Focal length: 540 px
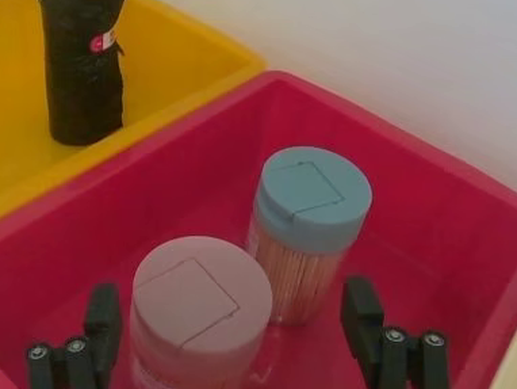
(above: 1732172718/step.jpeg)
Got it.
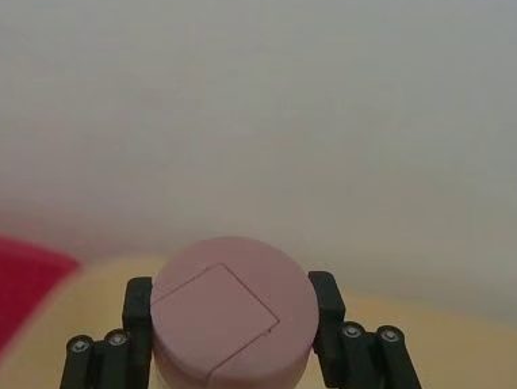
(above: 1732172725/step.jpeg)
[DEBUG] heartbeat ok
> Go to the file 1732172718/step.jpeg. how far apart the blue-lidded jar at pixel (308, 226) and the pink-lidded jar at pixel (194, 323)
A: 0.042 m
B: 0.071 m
B
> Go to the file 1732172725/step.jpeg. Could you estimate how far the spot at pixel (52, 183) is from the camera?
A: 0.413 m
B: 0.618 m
A
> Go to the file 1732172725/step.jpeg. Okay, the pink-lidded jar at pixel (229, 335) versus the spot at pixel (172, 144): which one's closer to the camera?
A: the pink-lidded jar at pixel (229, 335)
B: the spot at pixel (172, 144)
A
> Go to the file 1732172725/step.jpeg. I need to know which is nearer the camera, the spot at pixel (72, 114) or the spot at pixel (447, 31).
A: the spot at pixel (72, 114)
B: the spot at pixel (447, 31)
B
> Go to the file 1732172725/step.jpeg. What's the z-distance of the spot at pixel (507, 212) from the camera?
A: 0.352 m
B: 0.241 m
A
